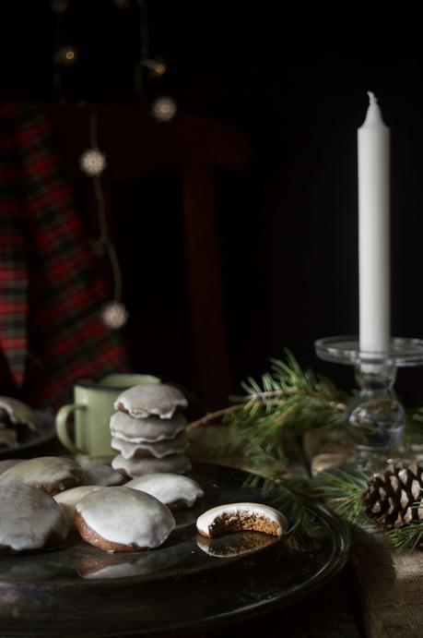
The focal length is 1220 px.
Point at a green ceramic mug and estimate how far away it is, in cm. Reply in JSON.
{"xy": [94, 413], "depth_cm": 98.3}
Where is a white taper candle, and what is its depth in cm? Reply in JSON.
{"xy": [374, 231], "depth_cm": 92.0}
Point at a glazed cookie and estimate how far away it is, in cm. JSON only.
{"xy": [123, 520], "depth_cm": 72.5}
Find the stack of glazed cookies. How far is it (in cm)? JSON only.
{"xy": [149, 430], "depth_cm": 85.9}
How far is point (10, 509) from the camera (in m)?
0.722
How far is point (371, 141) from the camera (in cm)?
92.0
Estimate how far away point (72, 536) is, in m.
0.741
